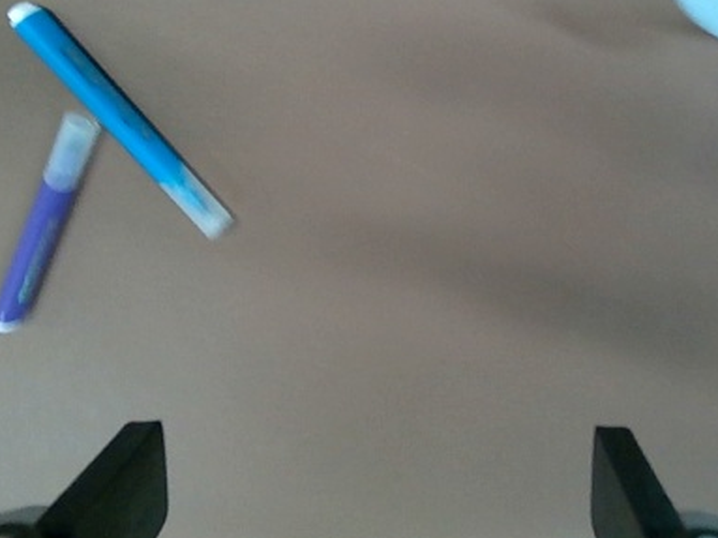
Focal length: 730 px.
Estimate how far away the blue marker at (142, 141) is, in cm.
32.3
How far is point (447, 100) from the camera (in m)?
0.33
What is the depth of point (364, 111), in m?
0.33
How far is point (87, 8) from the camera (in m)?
0.32
